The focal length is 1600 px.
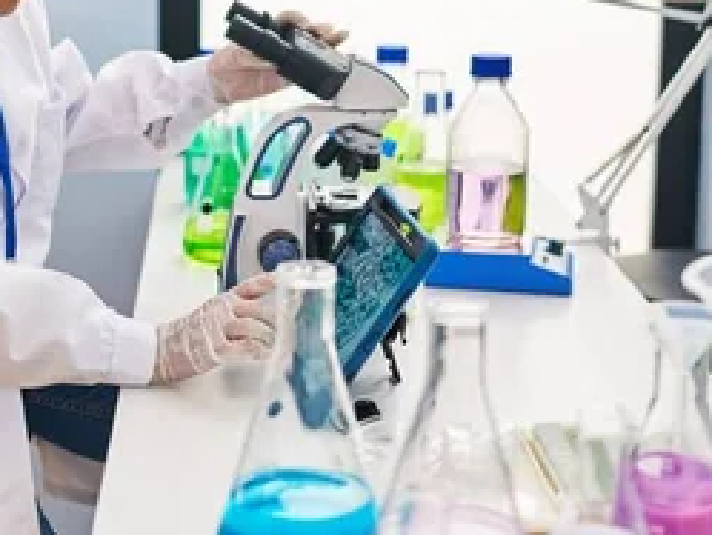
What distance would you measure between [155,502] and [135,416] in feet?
0.67

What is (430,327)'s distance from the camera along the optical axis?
110 cm

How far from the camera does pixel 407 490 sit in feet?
3.63

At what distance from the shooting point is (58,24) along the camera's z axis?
2.61 m

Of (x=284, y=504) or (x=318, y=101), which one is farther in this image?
(x=318, y=101)

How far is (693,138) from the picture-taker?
2921 mm

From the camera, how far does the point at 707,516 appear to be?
118 centimetres

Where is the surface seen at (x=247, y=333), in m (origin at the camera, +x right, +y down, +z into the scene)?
(-0.11, 0.07, 1.62)

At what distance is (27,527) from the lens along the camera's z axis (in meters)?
1.69

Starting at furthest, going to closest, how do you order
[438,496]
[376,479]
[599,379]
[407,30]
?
[407,30] → [599,379] → [376,479] → [438,496]

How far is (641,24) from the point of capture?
2903 millimetres

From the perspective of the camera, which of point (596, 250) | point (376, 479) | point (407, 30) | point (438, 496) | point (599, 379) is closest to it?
point (438, 496)

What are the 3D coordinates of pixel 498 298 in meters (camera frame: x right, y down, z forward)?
(0.17, 0.04, 1.96)

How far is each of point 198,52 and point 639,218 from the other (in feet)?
2.89

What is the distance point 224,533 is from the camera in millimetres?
1249

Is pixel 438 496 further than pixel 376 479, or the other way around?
pixel 376 479

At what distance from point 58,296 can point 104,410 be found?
0.44m

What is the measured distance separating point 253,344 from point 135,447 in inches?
6.9

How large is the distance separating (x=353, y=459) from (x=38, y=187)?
2.93 ft

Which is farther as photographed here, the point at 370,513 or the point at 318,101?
the point at 318,101

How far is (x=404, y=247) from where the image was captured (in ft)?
5.17

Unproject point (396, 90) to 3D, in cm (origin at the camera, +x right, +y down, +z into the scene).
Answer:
(5, -21, 191)

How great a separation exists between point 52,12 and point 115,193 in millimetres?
322
